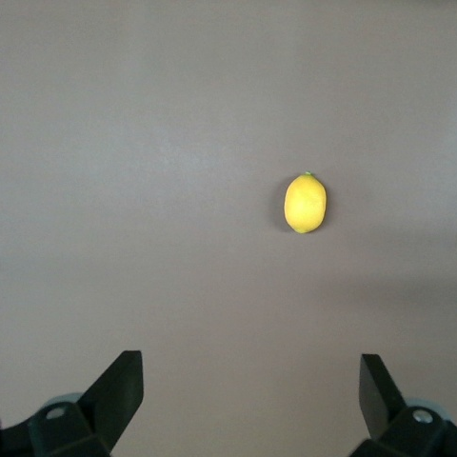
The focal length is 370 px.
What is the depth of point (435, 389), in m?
0.62
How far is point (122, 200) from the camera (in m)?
0.61
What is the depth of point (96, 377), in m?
0.64
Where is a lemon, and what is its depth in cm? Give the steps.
Pixel: (305, 197)
Opposite edges: (305, 173), (305, 232)
Size in pixels = 232 − 173 = 59 px
Real size ≈ 8.9 cm
Depth = focal length × real size / size in pixels = 370 × 8.9 / 59 = 55.8 cm
